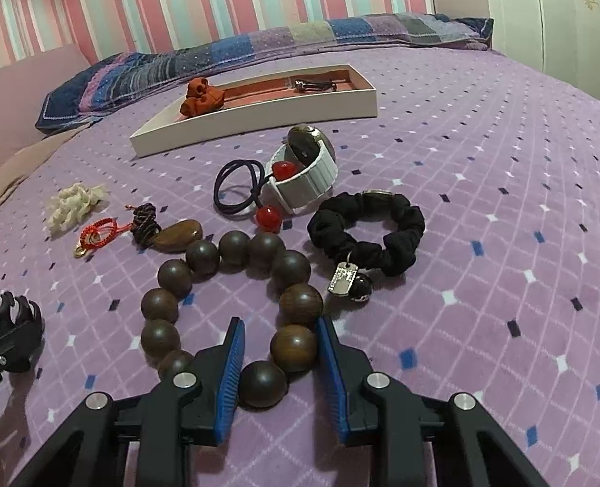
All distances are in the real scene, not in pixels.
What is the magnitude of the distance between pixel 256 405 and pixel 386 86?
0.498 meters

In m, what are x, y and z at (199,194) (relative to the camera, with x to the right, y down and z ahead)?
(-0.082, -0.041, 0.232)

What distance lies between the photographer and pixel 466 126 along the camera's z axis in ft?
0.902

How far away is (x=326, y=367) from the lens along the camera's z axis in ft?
0.294

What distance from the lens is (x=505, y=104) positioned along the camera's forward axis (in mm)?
341

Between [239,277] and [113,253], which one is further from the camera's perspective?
[113,253]

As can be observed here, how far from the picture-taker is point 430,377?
97 mm

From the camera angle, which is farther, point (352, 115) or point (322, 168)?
point (352, 115)

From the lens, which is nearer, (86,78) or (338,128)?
(338,128)

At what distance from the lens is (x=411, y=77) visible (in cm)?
48.3

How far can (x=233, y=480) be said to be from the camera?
0.081 metres

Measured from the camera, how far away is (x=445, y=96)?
1.228 ft

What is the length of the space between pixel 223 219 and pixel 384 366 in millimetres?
142

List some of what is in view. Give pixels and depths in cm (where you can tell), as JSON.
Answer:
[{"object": "brown bead bracelet", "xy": [230, 284]}, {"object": "black scrunchie", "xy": [372, 227], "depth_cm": 16.4}, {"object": "white watch", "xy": [306, 170], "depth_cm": 17.0}]

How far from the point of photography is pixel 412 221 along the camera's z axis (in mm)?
143

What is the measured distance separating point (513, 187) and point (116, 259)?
0.298 meters

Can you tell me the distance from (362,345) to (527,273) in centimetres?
9.9

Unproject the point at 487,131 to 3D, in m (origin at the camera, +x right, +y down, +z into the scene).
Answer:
(0.210, -0.125, 0.261)
